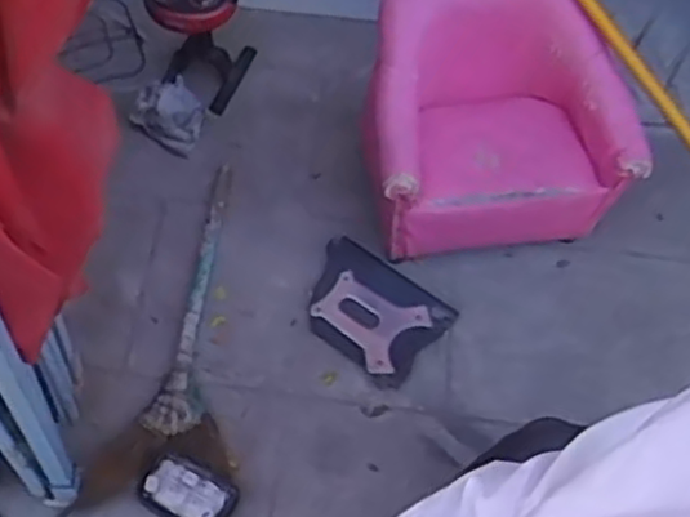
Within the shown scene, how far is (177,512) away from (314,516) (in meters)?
0.233

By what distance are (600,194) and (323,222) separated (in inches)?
21.68

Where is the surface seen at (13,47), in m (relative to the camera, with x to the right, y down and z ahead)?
(-0.300, -0.192, 0.789)

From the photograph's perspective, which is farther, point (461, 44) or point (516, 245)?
point (516, 245)

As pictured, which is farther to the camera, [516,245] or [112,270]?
[516,245]

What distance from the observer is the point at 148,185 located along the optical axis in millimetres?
1768

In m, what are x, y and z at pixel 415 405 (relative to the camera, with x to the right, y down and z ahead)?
(0.131, 0.273, 1.643)

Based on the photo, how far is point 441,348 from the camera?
168.6cm

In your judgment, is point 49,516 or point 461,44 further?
point 461,44

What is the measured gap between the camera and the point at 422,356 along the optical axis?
1.683 metres

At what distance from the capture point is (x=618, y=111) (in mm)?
1737

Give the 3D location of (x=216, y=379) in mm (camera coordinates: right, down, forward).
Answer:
(-239, 225, 1622)

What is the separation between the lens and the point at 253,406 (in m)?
1.600

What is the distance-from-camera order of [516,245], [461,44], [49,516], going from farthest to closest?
[516,245] > [461,44] > [49,516]

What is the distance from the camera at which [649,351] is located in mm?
1795

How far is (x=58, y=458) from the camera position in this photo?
4.401ft

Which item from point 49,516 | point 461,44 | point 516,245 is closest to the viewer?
point 49,516

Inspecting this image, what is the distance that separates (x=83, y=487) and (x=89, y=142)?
69.0 cm

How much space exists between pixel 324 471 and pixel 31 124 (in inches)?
34.48

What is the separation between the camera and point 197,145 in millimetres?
1908

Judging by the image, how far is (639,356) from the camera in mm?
1786

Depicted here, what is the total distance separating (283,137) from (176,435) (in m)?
0.728

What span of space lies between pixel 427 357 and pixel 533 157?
0.440 m
